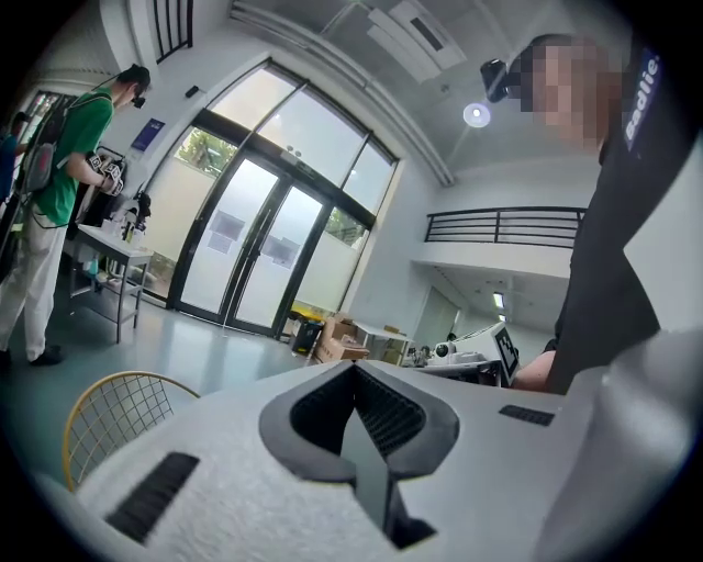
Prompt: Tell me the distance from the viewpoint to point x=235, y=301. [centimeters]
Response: 202.9

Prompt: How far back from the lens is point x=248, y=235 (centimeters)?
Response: 201.9

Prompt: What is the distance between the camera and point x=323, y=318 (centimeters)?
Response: 252.6

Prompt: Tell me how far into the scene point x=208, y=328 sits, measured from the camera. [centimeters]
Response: 169.1

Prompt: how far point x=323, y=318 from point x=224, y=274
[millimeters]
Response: 1562

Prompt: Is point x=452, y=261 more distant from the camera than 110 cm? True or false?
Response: True.

